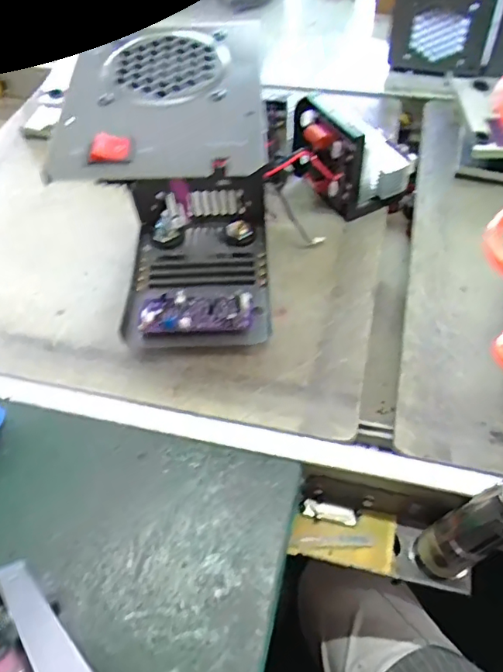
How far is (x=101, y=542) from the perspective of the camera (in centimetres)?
42.6

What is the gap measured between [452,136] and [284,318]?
36.8 centimetres

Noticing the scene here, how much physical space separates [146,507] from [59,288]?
0.958ft

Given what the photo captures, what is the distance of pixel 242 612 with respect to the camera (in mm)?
386

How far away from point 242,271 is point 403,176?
23.4cm

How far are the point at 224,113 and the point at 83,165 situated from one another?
0.105m

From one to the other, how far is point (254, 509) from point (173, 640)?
0.108 meters

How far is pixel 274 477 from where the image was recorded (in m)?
0.442

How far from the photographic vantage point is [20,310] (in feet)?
1.940

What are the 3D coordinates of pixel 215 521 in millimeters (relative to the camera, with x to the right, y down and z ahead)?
(-29, 150, 429)

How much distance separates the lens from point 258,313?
534 mm

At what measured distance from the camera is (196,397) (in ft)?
1.652

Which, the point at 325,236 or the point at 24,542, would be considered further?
the point at 325,236

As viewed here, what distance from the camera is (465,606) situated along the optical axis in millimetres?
1114

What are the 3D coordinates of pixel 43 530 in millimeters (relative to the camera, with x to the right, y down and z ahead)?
(-170, 158, 435)

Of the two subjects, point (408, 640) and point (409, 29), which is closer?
point (408, 640)

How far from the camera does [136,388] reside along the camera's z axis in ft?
1.676

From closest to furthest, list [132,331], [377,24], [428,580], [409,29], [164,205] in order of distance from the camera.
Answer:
[428,580] → [132,331] → [164,205] → [409,29] → [377,24]

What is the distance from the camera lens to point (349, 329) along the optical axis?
54.1 centimetres

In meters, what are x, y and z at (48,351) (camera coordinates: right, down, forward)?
(-0.209, 0.016, 0.545)

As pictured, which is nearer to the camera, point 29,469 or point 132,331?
point 29,469

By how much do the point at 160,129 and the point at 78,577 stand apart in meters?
0.339

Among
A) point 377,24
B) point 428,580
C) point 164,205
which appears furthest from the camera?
point 377,24
